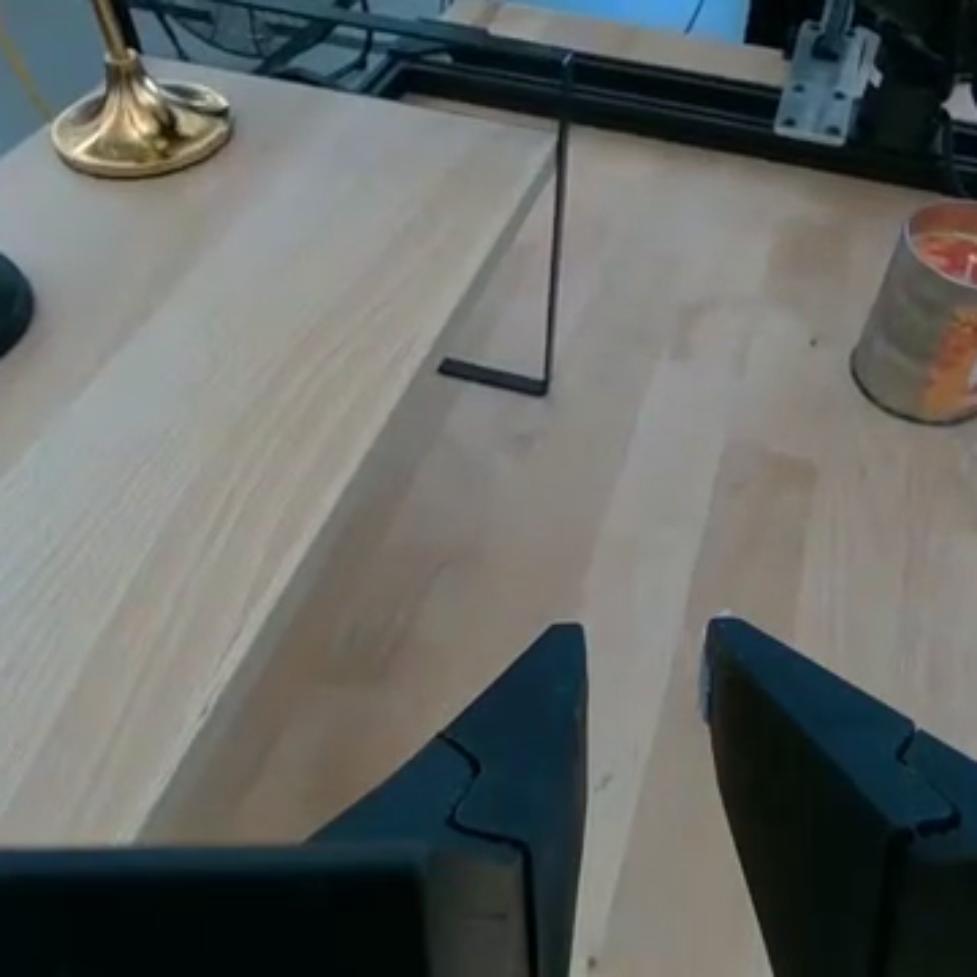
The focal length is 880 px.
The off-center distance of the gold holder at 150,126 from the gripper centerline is 17 cm left.
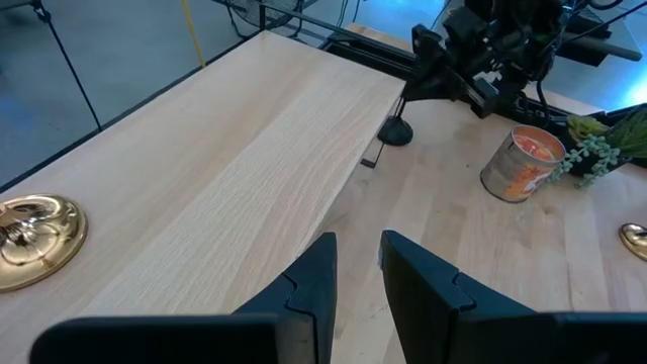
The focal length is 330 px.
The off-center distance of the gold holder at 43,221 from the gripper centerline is 18 cm left.
